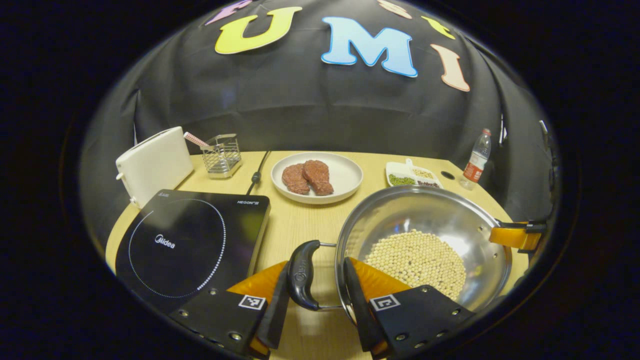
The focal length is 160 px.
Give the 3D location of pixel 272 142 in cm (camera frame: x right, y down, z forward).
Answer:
(-17.7, -17.2, 56.3)

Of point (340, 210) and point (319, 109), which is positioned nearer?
point (340, 210)

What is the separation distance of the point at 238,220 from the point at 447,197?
0.350m

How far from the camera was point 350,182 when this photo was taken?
1.239 ft

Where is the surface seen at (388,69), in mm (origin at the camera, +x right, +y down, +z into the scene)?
(246, -464, 396)

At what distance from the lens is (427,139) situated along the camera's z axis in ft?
1.793

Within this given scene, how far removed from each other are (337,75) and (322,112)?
16.4cm

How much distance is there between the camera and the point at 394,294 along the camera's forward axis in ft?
0.215

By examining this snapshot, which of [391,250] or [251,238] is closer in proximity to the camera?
[251,238]

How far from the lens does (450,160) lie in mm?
607

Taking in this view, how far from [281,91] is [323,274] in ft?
1.894

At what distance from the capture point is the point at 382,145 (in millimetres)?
571

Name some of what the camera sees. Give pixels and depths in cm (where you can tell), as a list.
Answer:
- black induction cooktop (190, 245)
- steel pot (425, 215): 23.9 cm
- wire rack (222, 155)
- cable (258, 175)
- white box (152, 162)

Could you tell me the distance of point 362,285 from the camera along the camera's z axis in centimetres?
8.9

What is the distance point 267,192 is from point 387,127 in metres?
0.486

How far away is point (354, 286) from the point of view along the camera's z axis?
90 mm

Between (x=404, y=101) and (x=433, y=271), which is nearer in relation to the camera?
(x=433, y=271)

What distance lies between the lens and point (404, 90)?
17.20 inches
